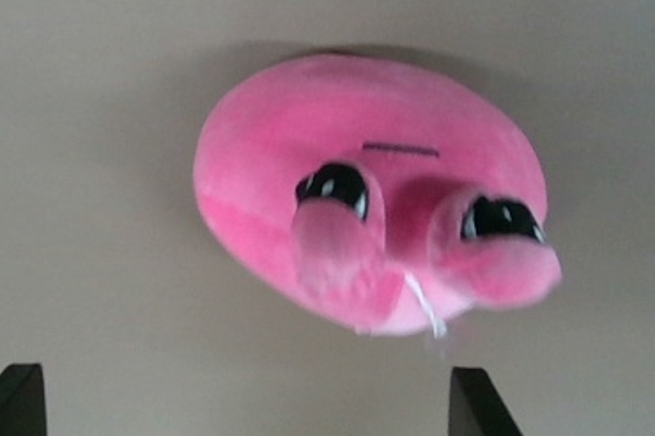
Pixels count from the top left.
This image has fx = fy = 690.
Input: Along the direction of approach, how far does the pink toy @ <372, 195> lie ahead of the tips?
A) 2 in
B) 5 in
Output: B
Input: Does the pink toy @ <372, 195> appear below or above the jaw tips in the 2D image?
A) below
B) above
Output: B
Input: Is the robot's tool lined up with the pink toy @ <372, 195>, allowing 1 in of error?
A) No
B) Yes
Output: A
